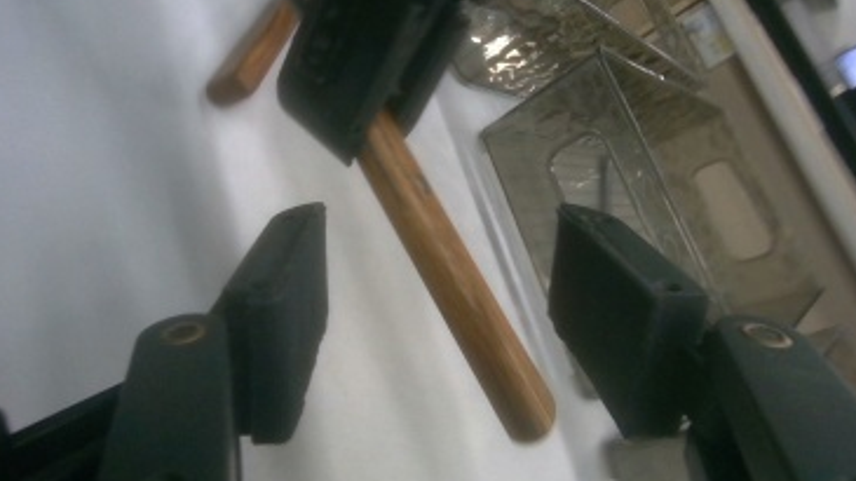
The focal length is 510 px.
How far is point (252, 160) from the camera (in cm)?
17.2
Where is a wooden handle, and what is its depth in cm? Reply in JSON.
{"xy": [505, 371], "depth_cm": 10.8}
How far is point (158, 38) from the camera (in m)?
0.166
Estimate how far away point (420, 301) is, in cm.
19.8
